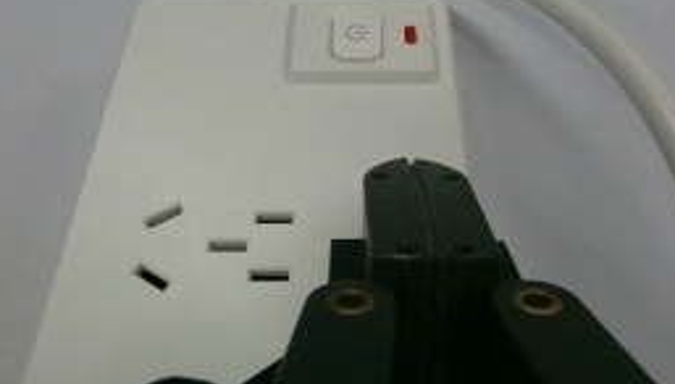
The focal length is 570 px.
How far does the point at <665, 235> sit from the power strip at <227, 135>, in m? A rough figure will do.
Answer: Around 0.11 metres, point to point.
Tell me the distance from the camera to the point at <660, 214>. (in m) A rough figure will do.
Answer: 0.15 metres or so.
Depth of the power strip at <227, 135> from the viewer, in m? A rough figure will do.
Answer: The power strip at <227, 135> sits about 0.13 metres away.
